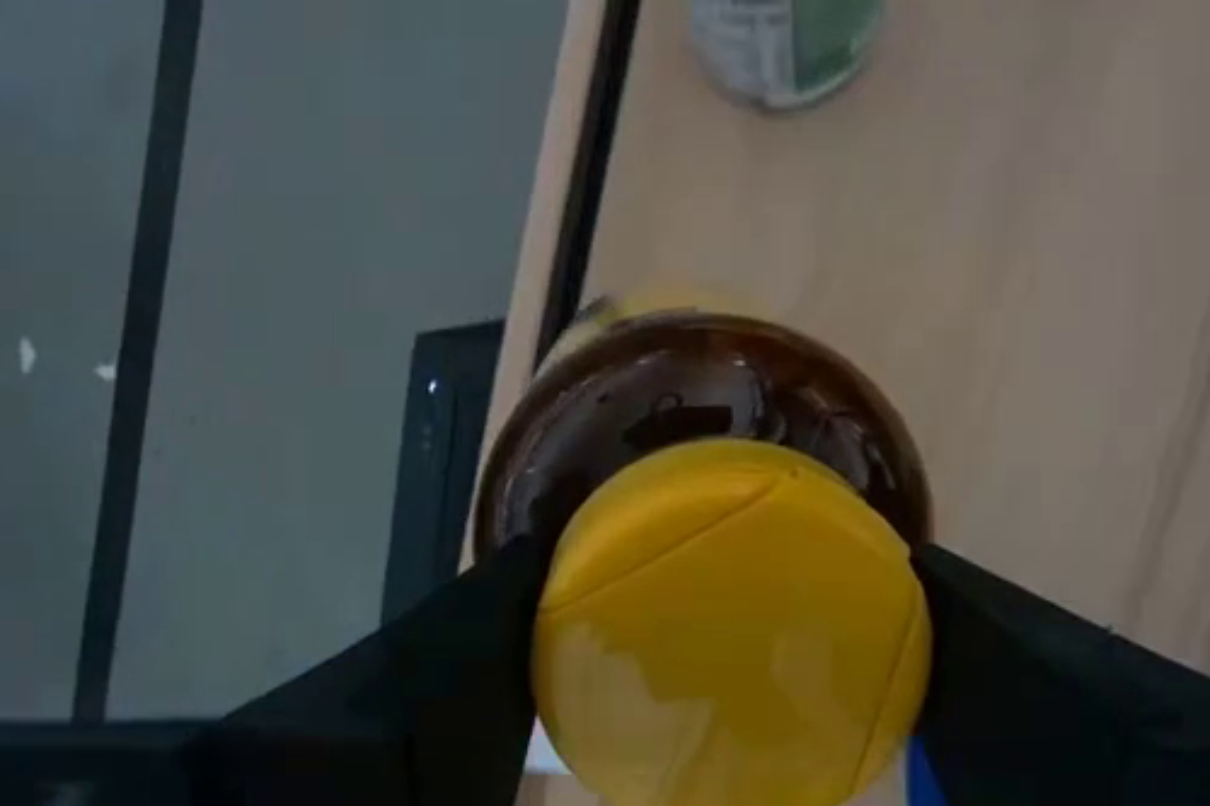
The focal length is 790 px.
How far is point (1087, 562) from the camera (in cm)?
24.6
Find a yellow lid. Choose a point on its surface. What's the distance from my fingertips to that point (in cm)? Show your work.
Where the fingertips would meet: pixel (731, 580), depth ≈ 11.0 cm
Yellow lid: pixel (736, 632), depth ≈ 8.2 cm
Forward = object depth - fingertip depth = 8.2 - 11.0 = -2.8 cm
Right of the fingertips ≈ -0.2 cm
Down from the fingertips ≈ 0.1 cm
Distance = √(forward² + right² + down²) = √((-2.8)² + (-0.2)² + 0.1²) = 2.8 cm
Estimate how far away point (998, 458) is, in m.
0.25
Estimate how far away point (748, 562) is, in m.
0.08
